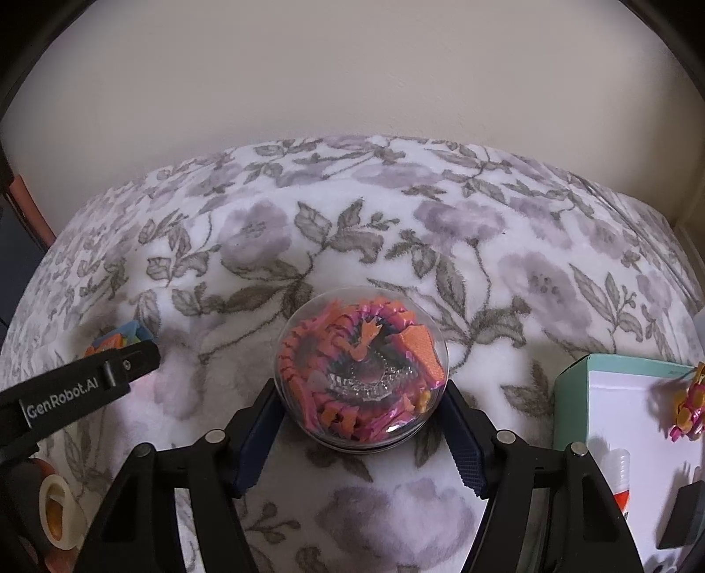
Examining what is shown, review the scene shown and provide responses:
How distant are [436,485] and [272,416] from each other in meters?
0.077

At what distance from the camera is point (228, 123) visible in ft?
0.957

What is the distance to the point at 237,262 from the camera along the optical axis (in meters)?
0.178

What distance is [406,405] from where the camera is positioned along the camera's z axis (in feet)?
0.312

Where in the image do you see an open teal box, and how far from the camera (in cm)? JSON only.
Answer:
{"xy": [573, 383], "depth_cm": 9.5}

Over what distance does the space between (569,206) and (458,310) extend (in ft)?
0.621

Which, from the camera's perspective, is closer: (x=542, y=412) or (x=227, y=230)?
(x=542, y=412)

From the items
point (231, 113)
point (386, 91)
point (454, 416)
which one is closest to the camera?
point (454, 416)

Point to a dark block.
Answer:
(680, 516)

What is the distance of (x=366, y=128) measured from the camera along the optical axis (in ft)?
0.920

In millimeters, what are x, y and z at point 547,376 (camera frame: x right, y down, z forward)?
(103, 36, 118)

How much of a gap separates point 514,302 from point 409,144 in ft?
0.708

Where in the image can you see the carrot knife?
(118, 337)

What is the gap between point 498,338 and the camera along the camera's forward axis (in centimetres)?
13.3

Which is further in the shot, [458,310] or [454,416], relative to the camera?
[458,310]

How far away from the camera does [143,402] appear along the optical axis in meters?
0.127

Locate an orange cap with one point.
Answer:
(622,500)

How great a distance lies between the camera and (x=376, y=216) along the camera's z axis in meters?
0.190

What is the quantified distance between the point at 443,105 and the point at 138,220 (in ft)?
1.318

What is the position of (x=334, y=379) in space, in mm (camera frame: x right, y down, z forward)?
(-9, 26, 100)

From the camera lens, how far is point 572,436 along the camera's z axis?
0.082m
